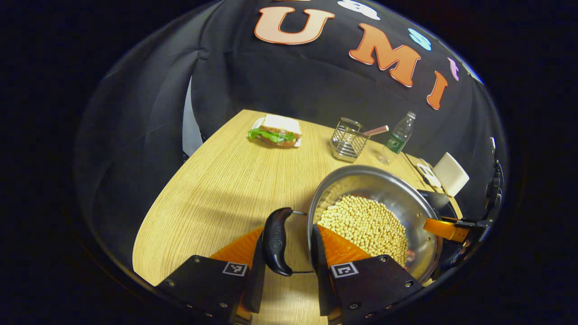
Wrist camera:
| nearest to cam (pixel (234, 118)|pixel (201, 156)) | pixel (201, 156) |
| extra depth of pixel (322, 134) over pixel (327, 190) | 307 millimetres |
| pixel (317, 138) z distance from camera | 461 millimetres |
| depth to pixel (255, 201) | 224 millimetres |
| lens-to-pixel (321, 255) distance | 84 millimetres |
